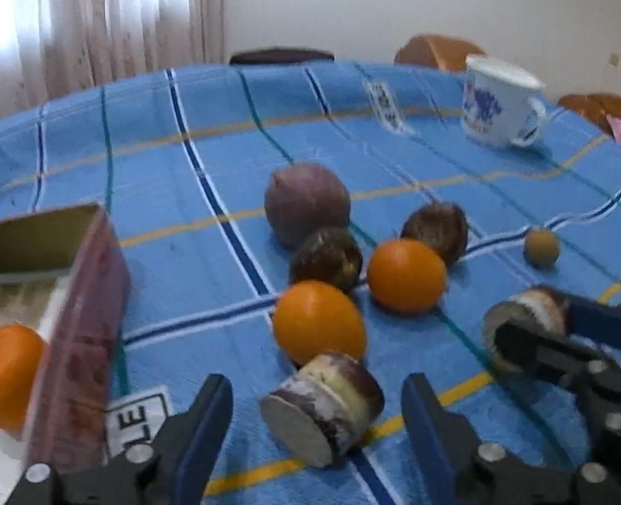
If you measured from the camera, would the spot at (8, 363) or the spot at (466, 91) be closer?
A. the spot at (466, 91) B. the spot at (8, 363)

B. the spot at (8, 363)

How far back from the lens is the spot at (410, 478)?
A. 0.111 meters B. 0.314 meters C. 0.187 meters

A. 0.111 meters

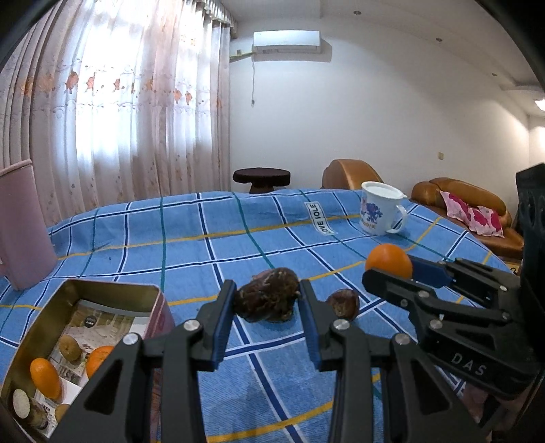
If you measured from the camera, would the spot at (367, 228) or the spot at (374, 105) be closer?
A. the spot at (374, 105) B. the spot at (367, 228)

B. the spot at (367, 228)

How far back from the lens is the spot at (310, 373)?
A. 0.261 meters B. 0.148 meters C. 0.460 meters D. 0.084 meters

B. 0.148 meters

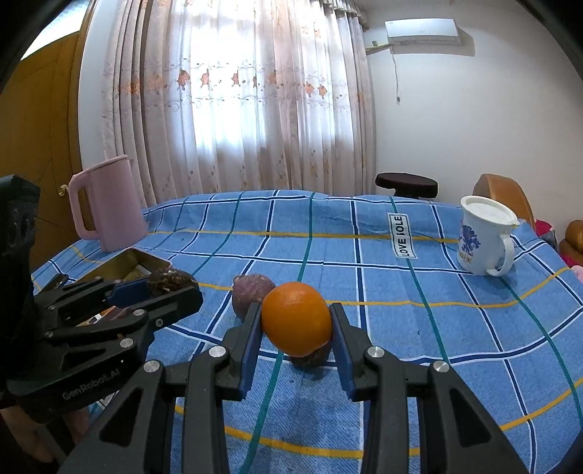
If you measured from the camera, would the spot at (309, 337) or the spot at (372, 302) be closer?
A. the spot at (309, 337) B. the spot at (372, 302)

A. the spot at (309, 337)

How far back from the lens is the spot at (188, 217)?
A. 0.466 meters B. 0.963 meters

A. 0.466 meters

